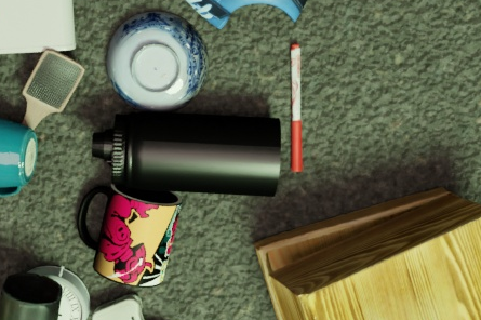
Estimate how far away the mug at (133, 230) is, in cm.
111.9
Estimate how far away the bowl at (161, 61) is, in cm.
107.3
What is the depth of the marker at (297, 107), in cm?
109.7
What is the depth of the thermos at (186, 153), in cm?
107.9
